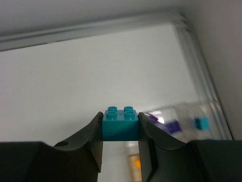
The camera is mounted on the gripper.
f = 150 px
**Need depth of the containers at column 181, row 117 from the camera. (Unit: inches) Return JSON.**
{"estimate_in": 15.5}

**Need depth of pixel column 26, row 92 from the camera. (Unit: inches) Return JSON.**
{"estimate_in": 14.6}

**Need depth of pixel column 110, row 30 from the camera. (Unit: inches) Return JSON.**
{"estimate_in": 17.1}

